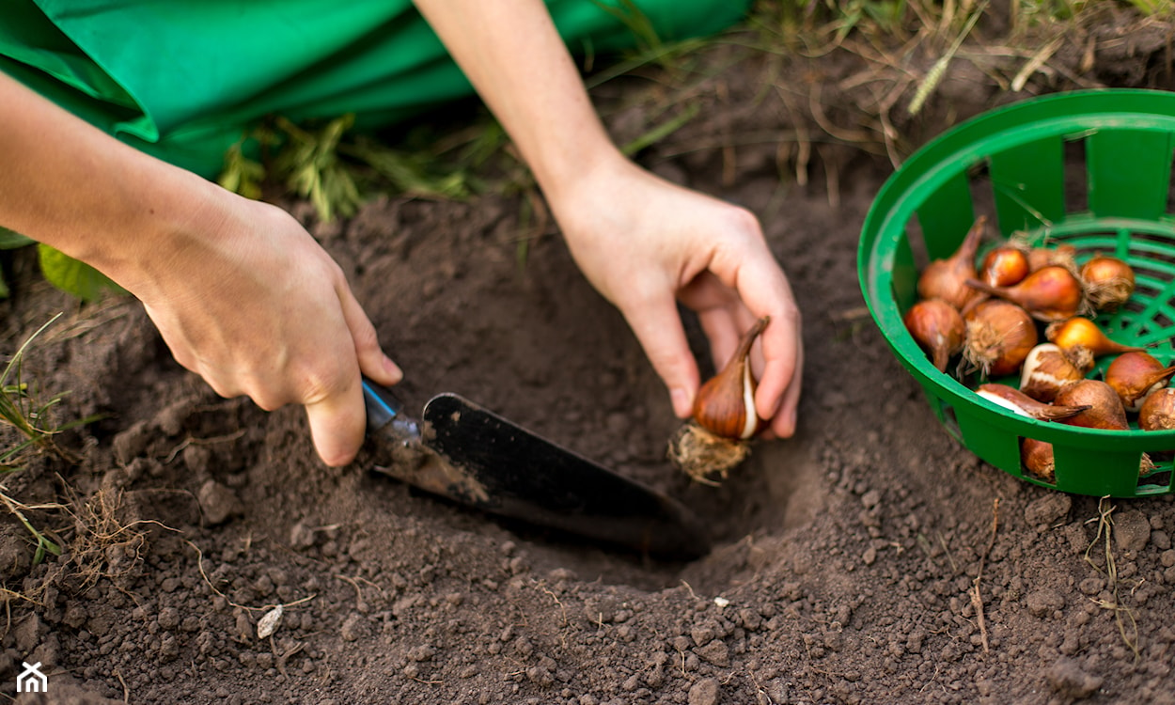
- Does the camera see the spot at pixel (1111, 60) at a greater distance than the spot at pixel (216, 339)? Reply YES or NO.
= YES
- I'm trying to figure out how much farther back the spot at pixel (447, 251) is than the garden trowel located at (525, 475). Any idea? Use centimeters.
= 9.9
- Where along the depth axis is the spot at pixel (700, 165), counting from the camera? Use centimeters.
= 73.1
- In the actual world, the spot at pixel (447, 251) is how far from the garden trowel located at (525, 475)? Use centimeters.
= 16.8
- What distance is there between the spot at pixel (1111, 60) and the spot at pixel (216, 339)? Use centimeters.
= 50.9
